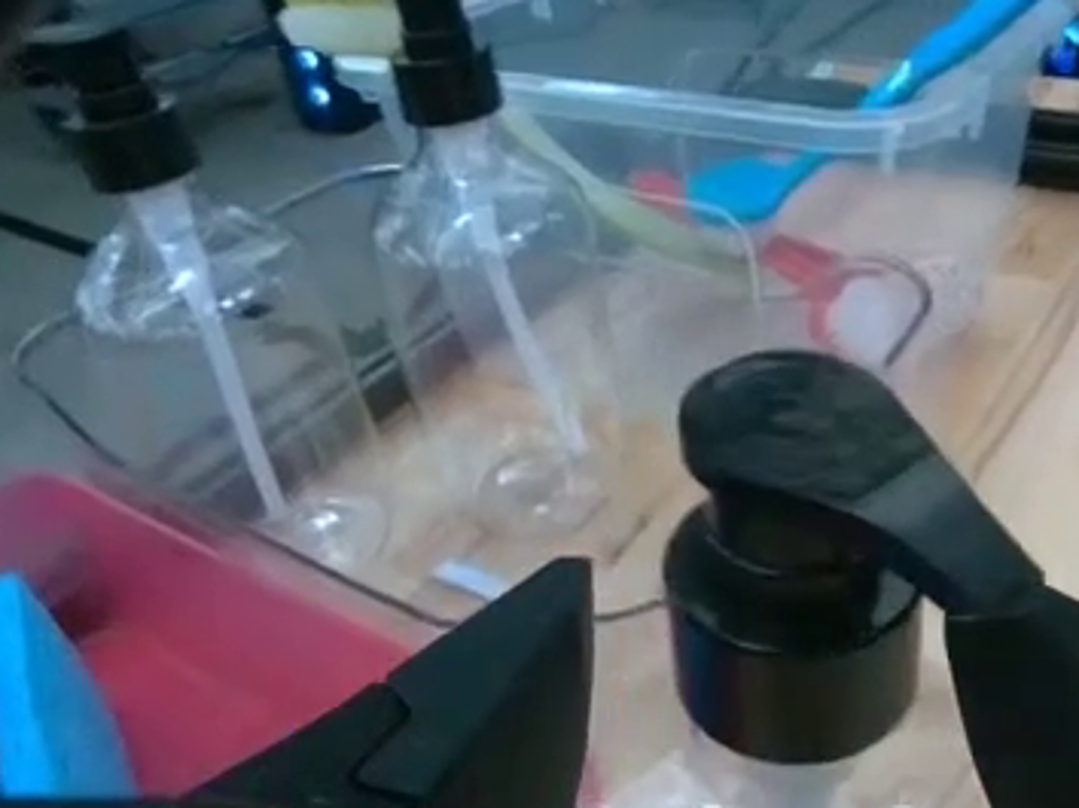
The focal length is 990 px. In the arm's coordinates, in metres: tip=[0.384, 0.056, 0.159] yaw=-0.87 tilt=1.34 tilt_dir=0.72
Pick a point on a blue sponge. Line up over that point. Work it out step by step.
Blue sponge: at (47, 730)
Going straight down, the gripper lands at: (777, 608)
Offset right in the picture ≈ -0.181 m
Offset up in the picture ≈ 0.081 m, after correcting for the viewing angle (in raw pixels, the point is below the landing spot)
Picture right, in the arm's axes = (cos(yaw), sin(yaw)) = (cos(-0.87), sin(-0.87)) = (0.645, -0.764)
Picture up, in the arm's axes = (-sin(yaw), cos(yaw)) = (0.764, 0.645)
Move = offset right * picture right + offset up * picture up = -0.181 * (0.645, -0.764) + 0.081 * (0.764, 0.645) = (-0.055, 0.191) m
New position = tip + move = (0.384, 0.056) + (-0.055, 0.191) = (0.329, 0.247) m
Distance to move = sqrt((-0.055)^2 + 0.191^2) = 0.199 m
Already lined up (within 0.02 m)? 0.199 >= 0.02, so no
